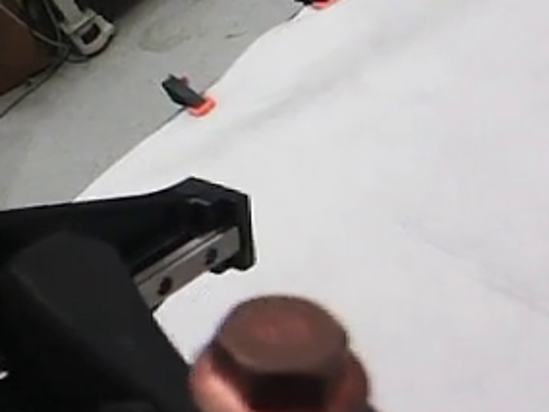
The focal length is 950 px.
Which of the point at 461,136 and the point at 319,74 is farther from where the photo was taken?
the point at 319,74

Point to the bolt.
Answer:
(277,368)

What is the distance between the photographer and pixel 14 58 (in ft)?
7.74

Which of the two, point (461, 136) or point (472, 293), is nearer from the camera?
point (472, 293)

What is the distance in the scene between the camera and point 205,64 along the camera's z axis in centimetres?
202.2

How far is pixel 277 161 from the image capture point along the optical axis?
1.924ft

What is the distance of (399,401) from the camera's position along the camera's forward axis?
0.44 m

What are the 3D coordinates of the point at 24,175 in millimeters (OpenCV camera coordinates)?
(-554, -69, 2062)

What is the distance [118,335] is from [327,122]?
1.475 feet

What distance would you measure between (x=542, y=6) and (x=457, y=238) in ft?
0.57

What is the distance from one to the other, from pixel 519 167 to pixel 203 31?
5.499 feet

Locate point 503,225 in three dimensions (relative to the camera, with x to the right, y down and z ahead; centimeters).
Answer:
(11.5, 1.0, 48.1)

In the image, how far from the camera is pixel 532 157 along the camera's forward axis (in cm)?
50.2

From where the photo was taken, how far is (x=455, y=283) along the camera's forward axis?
47.0 cm

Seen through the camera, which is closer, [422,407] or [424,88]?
[422,407]

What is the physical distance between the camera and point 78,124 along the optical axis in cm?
209.4

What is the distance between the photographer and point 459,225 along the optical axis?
1.617 ft

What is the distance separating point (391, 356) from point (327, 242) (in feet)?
0.29
